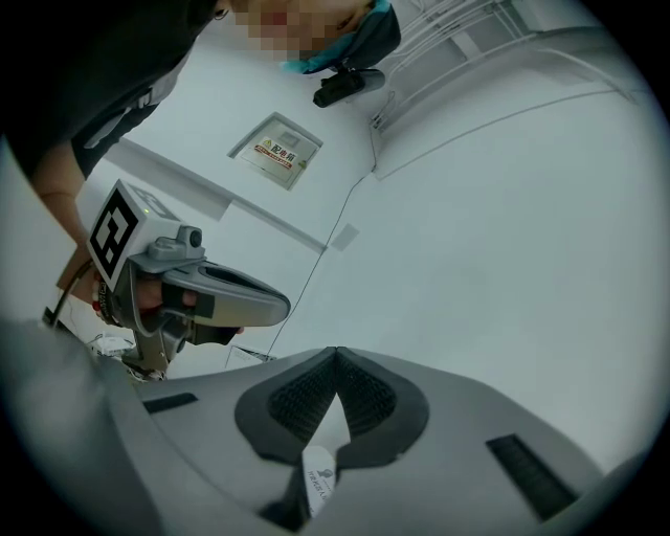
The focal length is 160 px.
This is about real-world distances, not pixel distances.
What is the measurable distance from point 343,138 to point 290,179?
2.184ft

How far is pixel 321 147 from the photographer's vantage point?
3.399 ft

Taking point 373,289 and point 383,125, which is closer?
point 373,289

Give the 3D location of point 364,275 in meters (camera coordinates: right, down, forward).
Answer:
(0.142, 0.036, 0.776)

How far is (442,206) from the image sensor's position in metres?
0.549

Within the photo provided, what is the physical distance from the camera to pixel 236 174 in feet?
2.493

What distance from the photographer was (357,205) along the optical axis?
1.068 meters

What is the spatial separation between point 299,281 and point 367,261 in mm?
463

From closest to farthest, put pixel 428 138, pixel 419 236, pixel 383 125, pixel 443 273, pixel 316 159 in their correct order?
pixel 443 273 < pixel 419 236 < pixel 428 138 < pixel 316 159 < pixel 383 125

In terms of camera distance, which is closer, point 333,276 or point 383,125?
point 333,276

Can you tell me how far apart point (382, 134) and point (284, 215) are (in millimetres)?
1446

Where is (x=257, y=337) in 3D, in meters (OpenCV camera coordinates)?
(-0.492, 0.428, 0.873)

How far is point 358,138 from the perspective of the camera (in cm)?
120.5

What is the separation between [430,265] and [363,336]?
0.375 meters

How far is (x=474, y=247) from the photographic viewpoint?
15.34 inches

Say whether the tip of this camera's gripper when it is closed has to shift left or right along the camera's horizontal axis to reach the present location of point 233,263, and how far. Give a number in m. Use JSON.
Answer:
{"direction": "left", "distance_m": 0.584}

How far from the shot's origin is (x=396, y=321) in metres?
0.522

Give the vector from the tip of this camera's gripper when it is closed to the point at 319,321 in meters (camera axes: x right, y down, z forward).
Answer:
(-0.091, 0.261, 0.793)

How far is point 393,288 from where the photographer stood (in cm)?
60.1

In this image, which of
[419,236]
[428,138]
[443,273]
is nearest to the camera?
[443,273]

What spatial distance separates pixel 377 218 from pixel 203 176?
1056 mm

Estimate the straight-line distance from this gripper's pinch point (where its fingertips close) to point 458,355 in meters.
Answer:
0.420

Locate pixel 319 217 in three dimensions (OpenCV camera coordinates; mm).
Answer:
(-110, -340, 1008)

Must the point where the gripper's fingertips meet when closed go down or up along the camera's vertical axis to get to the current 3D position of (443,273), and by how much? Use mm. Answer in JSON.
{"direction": "up", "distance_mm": 37}

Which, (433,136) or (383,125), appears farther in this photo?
(383,125)

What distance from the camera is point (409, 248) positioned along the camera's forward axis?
61.6 centimetres

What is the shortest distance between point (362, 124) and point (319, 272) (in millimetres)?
1541
